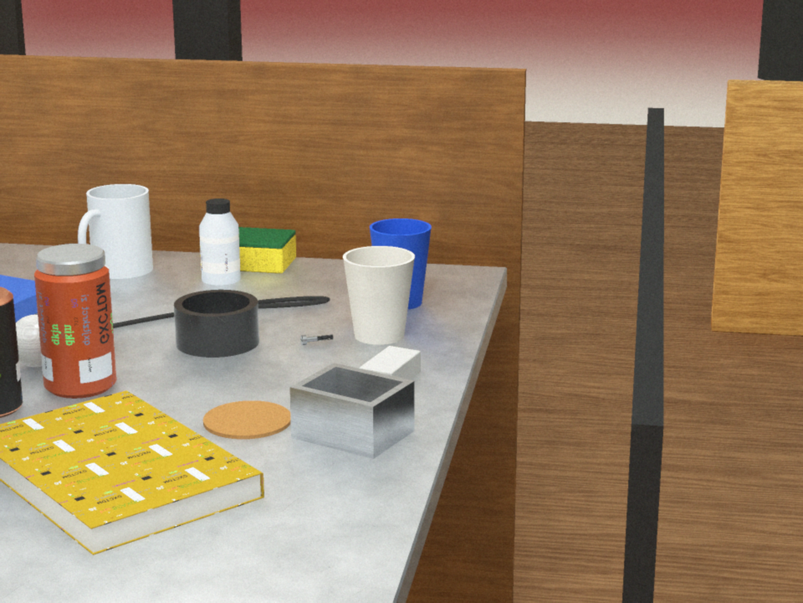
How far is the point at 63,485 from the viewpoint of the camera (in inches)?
50.52

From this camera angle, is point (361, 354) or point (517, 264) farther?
point (517, 264)

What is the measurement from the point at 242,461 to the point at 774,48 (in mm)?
5880

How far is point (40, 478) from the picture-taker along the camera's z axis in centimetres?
129.6

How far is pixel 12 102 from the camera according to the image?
209.1 centimetres

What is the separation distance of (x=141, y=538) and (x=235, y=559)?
0.294 ft

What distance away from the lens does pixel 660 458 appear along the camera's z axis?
934 millimetres

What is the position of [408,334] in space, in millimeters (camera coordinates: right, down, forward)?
(8, 38, 1712)

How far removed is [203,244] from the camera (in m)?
1.877

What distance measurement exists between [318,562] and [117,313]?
67.0 centimetres

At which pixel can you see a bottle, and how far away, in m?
(219, 244), 1.869 m

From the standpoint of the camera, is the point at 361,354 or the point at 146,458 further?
the point at 361,354

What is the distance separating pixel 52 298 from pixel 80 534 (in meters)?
0.338

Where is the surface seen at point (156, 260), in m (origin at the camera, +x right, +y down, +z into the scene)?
(-0.327, -0.055, 1.989)

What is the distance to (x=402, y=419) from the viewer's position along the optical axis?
1428 mm

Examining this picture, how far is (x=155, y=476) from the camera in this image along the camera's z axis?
4.261 feet

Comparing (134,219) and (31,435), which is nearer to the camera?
(31,435)

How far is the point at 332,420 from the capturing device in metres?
1.404
